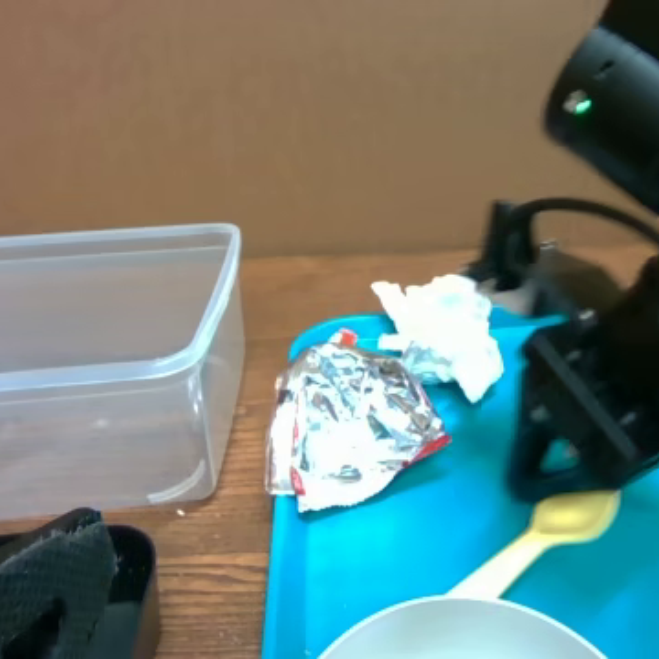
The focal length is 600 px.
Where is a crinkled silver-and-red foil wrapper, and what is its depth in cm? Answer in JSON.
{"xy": [354, 429], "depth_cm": 31.5}
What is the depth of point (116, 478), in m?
0.30
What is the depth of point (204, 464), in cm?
31.1
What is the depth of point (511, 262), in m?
0.28
